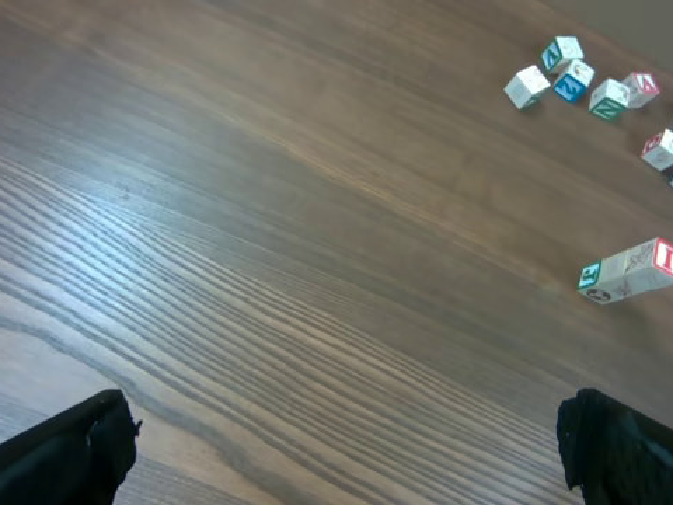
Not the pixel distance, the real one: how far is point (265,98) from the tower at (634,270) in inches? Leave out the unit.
14.5
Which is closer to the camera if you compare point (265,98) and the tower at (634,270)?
tower at (634,270)
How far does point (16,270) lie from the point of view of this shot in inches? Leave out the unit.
13.7
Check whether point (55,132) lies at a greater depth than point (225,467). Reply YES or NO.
YES.
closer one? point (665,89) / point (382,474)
point (382,474)
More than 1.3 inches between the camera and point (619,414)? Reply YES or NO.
YES.
